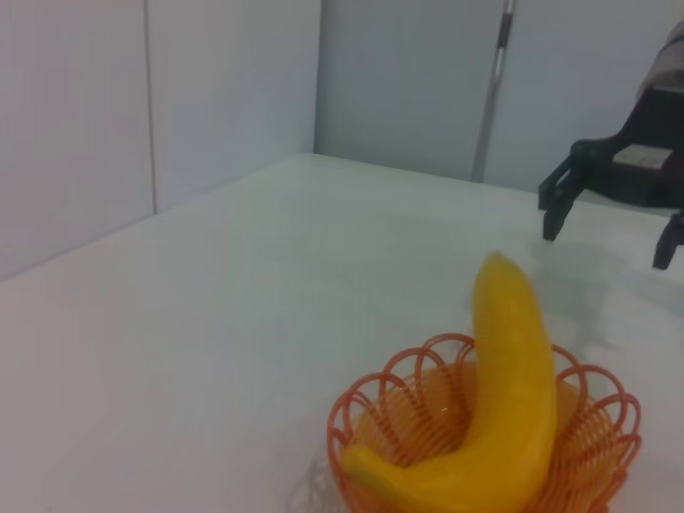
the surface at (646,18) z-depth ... 0.767 m
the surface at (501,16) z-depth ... 0.819 m
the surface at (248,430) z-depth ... 0.363 m
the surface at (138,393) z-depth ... 0.386 m
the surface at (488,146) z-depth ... 0.880 m
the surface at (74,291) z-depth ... 0.498 m
